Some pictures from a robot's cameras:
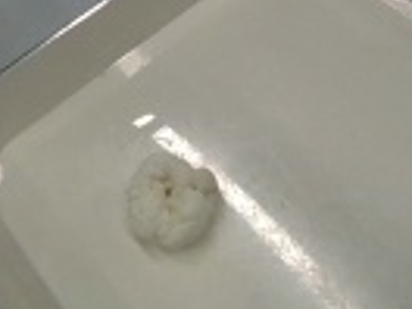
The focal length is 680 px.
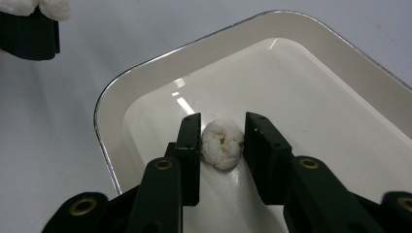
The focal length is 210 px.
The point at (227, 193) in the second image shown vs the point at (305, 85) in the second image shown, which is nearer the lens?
The point at (227, 193) in the second image shown, by the look of it.
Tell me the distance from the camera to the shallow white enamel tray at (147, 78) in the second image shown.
Looks like 12.7cm.
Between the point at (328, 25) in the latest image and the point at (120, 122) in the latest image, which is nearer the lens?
It's the point at (120, 122) in the latest image.
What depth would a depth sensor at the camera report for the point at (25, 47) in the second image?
8.3cm from the camera.
